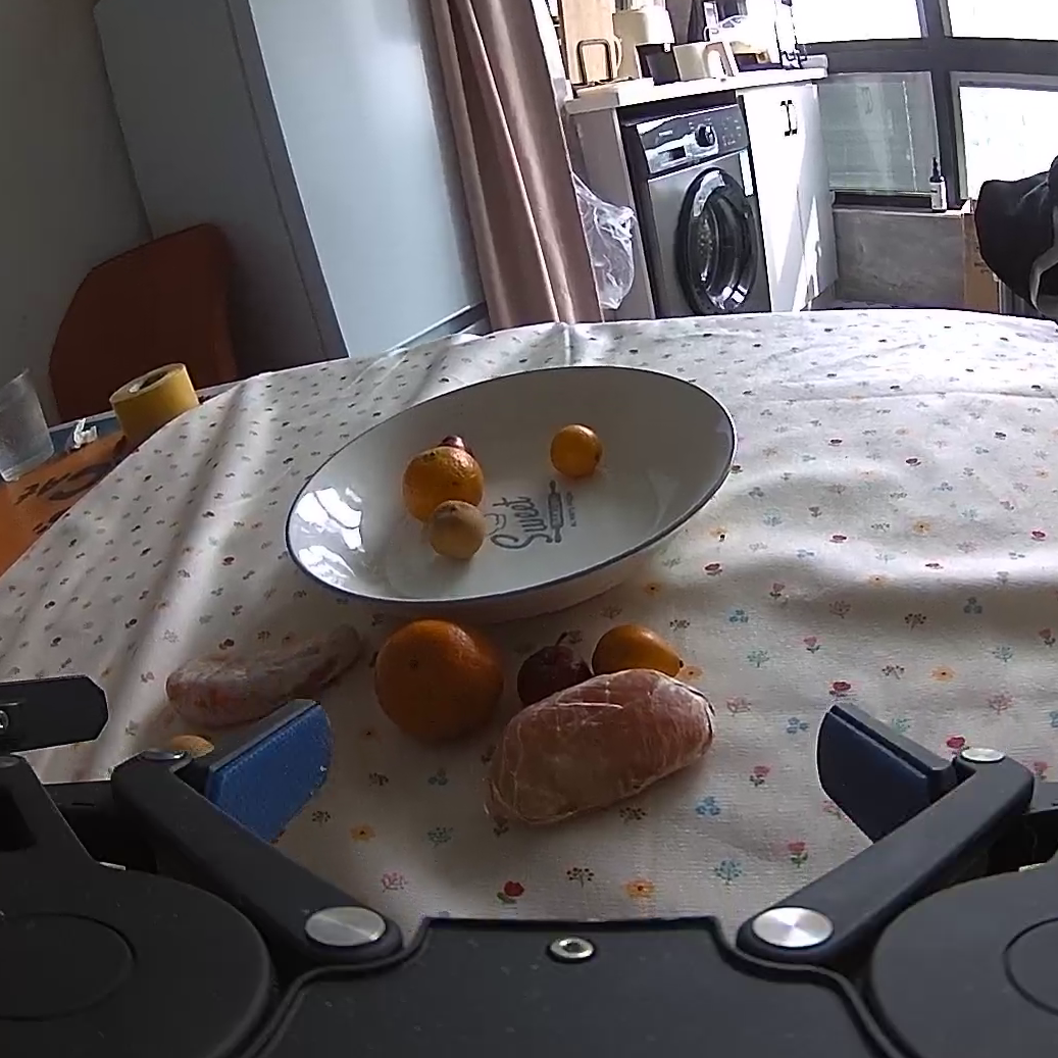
On a slide of this picture viewed from its reverse side, which way from the larger peeled fruit at [597, 743] is the small orange fruit at [438, 678], left or right?
right
In a left-right mirrored copy of the photo, which side of the larger peeled fruit at [597, 743] is the small orange fruit at [438, 678] on, right or left?
right
